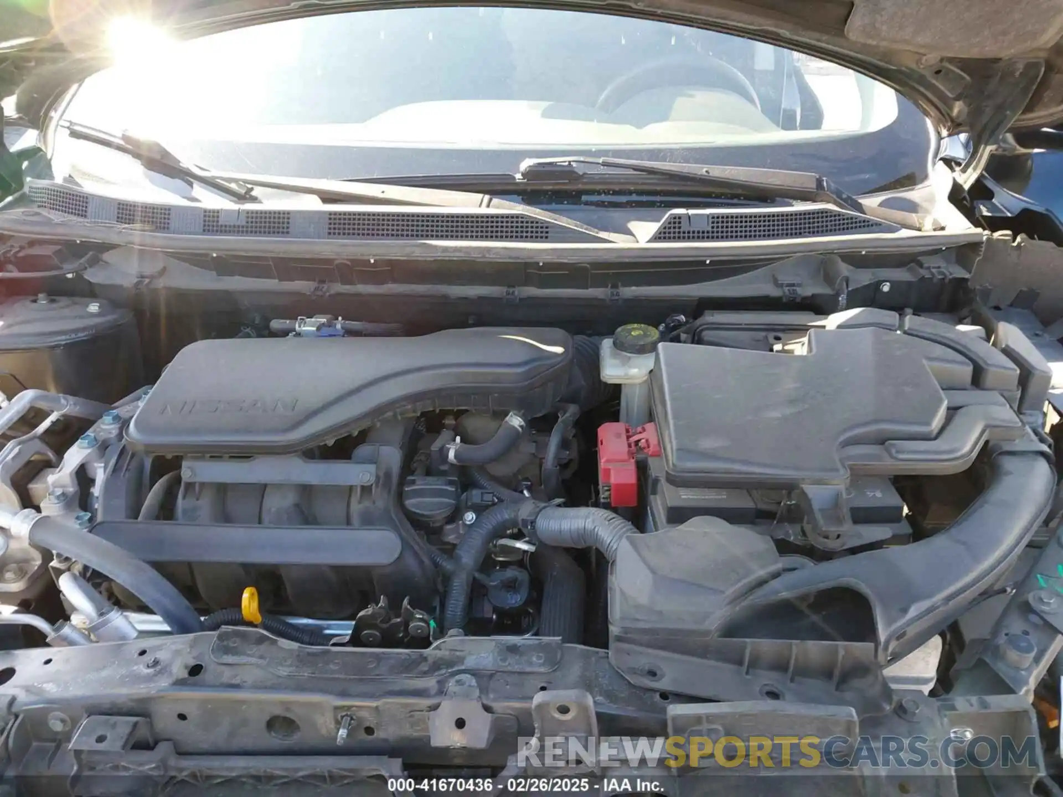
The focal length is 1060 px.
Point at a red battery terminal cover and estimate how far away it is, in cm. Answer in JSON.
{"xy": [623, 460], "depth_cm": 126.0}
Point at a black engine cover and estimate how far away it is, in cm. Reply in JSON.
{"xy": [340, 388], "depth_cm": 127.8}
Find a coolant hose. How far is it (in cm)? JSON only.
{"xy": [119, 571], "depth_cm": 117.1}
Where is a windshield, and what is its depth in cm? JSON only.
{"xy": [496, 96], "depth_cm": 169.0}
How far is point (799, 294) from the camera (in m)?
1.461
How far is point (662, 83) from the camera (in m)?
1.690
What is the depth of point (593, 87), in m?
1.690
